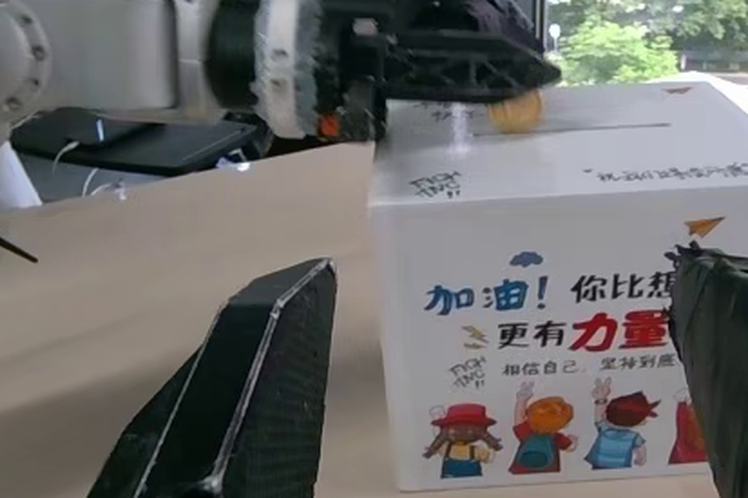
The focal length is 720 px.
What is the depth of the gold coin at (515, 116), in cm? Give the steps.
Real size: about 2.1 cm
Opposite edges: (493, 124), (541, 108)
Size in pixels = sqrt((541 - 493)^2 + (124 - 108)^2) = 51 px
Distance = focal length * real size / size in pixels = 720 * 2.1 / 51 = 29.6 cm
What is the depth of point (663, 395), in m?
0.307
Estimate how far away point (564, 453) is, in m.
0.322
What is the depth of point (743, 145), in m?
0.283
